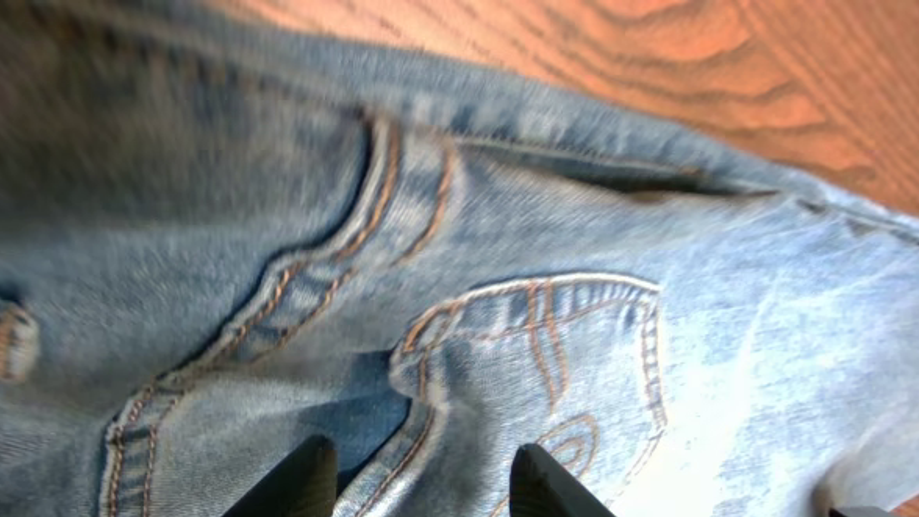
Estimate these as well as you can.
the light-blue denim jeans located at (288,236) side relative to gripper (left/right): left
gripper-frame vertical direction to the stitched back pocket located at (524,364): down
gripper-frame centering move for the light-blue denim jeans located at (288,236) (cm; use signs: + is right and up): (-3.4, 2.6)
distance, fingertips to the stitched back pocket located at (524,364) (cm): 8.8
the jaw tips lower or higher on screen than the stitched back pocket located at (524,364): lower
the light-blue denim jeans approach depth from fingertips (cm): 5.0
